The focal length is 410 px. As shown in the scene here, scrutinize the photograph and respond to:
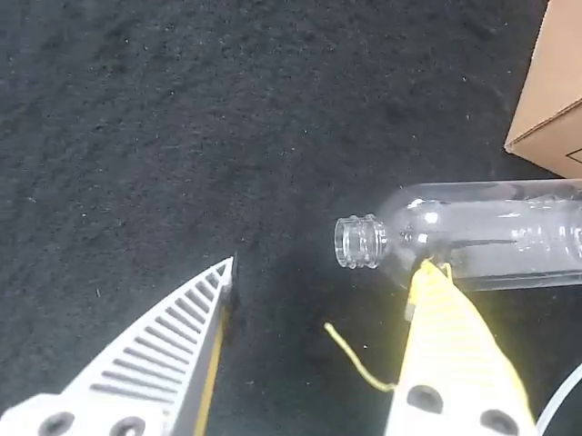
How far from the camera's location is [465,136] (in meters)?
0.183

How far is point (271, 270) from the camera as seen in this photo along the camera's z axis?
16.3cm

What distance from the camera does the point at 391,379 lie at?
159mm

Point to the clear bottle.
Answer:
(491, 236)

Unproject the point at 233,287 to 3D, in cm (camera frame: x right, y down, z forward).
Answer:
(-1.4, 2.3, 12.4)

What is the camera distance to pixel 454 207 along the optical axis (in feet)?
0.459

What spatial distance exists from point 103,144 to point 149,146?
1.8cm

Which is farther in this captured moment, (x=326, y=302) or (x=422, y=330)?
(x=326, y=302)

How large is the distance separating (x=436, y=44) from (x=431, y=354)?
15.5 cm

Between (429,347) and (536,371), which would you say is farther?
(536,371)

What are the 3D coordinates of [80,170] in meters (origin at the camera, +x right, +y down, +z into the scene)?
(-0.079, -0.017, 0.164)

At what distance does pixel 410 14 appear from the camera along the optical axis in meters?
0.195

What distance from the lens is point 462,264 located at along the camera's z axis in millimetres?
138

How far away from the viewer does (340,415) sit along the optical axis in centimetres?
15.4

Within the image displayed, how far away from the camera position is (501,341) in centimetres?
16.5

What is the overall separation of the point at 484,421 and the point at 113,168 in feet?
0.488

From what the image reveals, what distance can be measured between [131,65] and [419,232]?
13.4 centimetres
